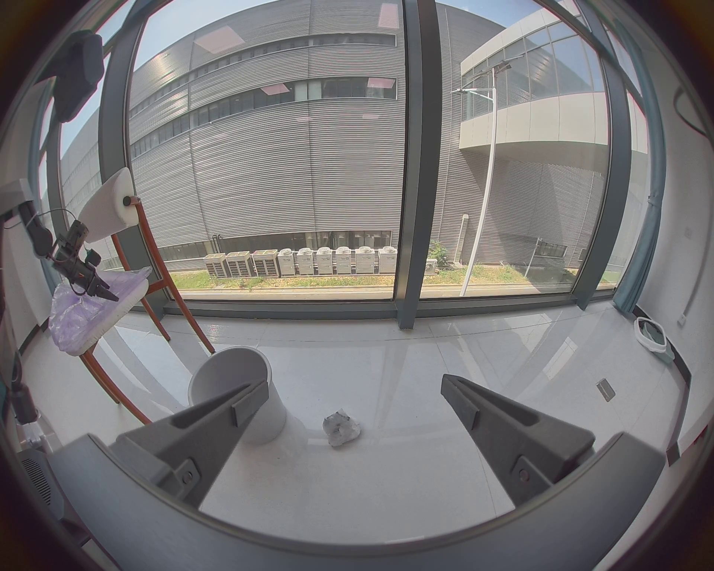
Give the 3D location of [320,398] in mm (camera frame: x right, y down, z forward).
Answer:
(-118, 376, 588)

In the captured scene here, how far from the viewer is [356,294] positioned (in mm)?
974

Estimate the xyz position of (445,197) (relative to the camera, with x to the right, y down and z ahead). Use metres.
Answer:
(0.378, -0.375, 0.728)

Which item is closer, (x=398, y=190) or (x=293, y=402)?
(x=293, y=402)

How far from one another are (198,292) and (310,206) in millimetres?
865

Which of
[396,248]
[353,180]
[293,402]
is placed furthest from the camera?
[396,248]

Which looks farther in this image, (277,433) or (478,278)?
(478,278)

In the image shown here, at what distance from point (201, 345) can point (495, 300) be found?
1.557 meters

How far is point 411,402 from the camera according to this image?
569 mm

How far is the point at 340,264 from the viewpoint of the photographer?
89.4 centimetres

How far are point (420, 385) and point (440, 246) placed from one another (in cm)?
60.5

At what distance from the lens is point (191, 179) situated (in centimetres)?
63.3

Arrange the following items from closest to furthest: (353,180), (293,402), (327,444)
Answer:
(327,444), (293,402), (353,180)

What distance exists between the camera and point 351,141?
0.612 m

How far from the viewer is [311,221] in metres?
0.782

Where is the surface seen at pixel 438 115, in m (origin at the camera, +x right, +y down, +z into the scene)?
(0.250, -0.513, 0.435)

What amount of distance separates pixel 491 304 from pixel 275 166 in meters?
1.237

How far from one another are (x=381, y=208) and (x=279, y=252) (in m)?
0.497

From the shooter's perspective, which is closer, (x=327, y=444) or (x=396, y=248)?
(x=327, y=444)

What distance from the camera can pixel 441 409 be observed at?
1.762 feet

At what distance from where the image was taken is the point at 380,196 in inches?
28.64

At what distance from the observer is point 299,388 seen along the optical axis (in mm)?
618

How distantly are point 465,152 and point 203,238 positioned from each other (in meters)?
1.258
